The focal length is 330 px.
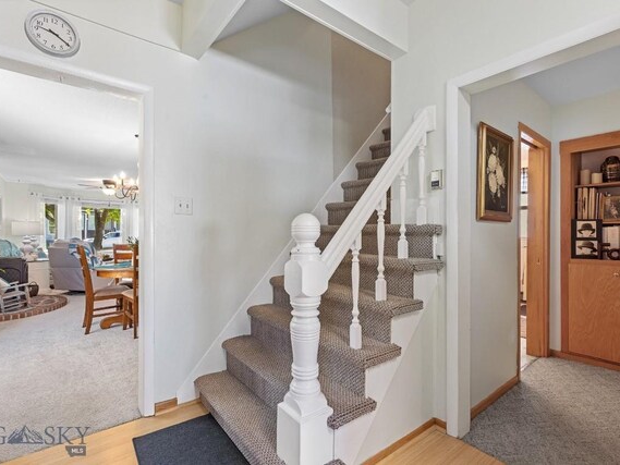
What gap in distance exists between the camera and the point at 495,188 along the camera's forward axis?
2220 millimetres

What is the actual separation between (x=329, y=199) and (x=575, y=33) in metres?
1.91

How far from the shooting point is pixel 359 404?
142 centimetres

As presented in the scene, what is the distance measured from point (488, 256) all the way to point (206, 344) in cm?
198

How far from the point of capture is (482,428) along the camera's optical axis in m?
1.90

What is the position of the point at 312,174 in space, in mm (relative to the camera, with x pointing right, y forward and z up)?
(17, 2832, 497)

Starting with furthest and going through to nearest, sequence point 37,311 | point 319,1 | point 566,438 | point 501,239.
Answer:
point 37,311
point 501,239
point 566,438
point 319,1

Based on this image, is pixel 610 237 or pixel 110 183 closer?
pixel 610 237

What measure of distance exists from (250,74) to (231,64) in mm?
153

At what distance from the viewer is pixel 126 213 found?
32.3 feet

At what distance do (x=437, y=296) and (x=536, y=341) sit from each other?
76.8 inches

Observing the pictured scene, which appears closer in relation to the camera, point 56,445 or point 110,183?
point 56,445

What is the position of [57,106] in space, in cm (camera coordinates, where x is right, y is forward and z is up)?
(-261, 336, 130)

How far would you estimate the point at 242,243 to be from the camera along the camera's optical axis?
2387mm

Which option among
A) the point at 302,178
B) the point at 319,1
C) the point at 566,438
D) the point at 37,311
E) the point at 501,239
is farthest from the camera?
the point at 37,311

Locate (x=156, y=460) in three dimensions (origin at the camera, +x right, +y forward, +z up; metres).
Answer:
(-0.74, 1.58, -1.10)

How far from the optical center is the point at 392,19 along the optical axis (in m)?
1.97

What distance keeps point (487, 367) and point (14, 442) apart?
9.15 ft

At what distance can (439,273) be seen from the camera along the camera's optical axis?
1.86 metres

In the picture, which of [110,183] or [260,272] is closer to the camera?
[260,272]

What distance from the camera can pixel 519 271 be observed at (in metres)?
2.51

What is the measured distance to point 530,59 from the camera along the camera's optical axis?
5.02ft

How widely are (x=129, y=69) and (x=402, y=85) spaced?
1.64 m
